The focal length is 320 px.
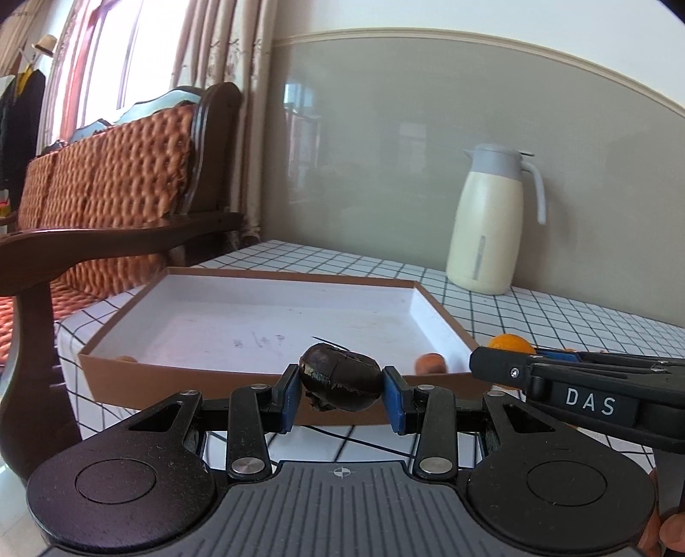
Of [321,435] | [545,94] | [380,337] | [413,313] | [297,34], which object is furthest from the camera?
[297,34]

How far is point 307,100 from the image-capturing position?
680mm

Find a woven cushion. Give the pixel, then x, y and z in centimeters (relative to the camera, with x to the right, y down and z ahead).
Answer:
(107, 193), at (-67.8, -30.0, 70.6)

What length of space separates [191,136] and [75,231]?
395 mm

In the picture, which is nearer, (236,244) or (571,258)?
(571,258)

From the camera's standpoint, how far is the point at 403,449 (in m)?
0.205

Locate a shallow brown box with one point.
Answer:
[274, 377]

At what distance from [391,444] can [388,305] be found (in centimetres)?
22.7

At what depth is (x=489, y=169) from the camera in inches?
19.20

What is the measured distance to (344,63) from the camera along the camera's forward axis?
62.1 centimetres

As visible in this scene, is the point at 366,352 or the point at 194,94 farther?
the point at 194,94

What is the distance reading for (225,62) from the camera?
64.3 centimetres

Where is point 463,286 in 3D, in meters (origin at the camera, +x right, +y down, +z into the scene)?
(0.220, -0.019, 0.558)

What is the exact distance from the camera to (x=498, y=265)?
1.711 feet

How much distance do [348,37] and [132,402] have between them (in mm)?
836

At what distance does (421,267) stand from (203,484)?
69.8 cm

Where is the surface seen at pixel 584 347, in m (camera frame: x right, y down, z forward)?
(0.356, 0.074, 0.370)

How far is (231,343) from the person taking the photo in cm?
31.1

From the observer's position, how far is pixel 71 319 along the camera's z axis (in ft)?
0.979
